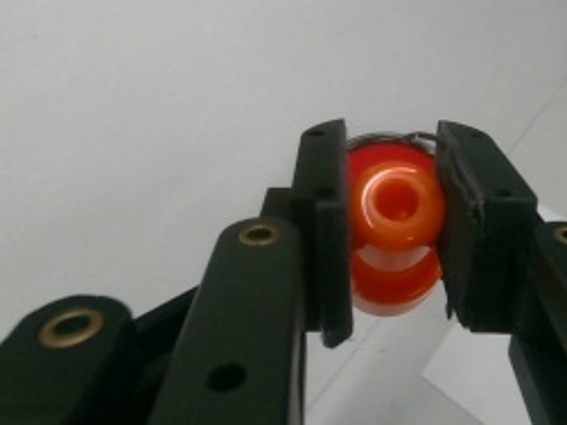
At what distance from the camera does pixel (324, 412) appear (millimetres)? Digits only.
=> 169
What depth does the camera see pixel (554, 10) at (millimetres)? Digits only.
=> 314
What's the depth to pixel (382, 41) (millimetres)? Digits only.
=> 286
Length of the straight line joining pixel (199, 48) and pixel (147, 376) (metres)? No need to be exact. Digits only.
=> 0.24
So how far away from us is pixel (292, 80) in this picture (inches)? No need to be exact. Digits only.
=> 10
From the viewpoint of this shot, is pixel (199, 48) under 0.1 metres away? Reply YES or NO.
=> NO.
